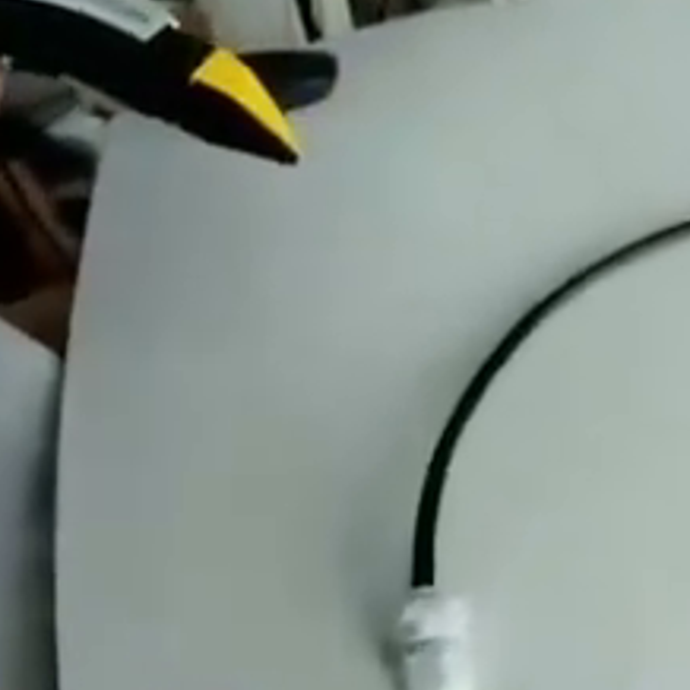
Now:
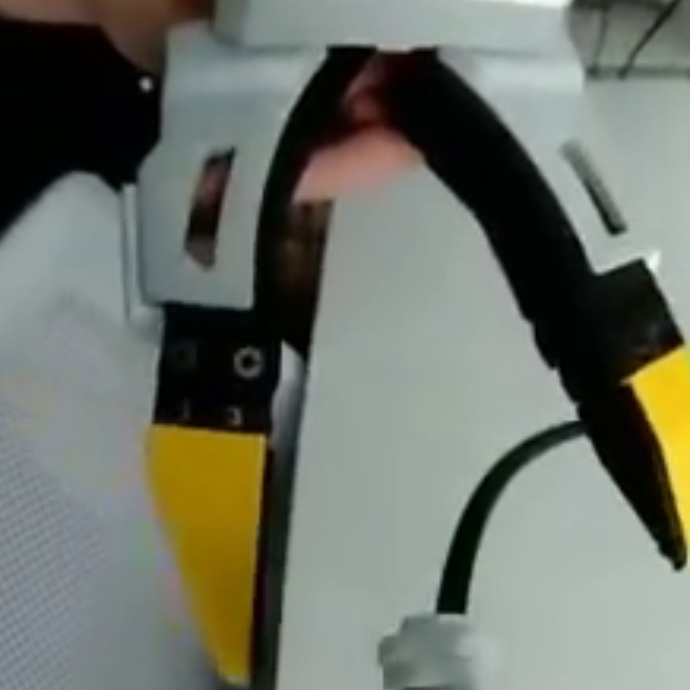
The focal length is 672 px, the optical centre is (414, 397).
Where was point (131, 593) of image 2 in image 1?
out of view
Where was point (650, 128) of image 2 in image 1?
[415, 50]
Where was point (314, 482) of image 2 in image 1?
[75, 477]
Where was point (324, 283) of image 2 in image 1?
[78, 275]
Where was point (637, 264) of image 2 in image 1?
moved
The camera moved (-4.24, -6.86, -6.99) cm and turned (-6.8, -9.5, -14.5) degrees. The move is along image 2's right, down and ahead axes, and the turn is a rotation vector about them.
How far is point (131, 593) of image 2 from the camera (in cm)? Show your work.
Match in image 1: out of view, so can't triangulate
Depth by eye ~ 27.0 cm
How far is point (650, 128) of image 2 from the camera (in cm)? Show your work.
Match in image 1: (415, 50)
Lens distortion: too large to triangulate
Depth by eye ~ 44.7 cm
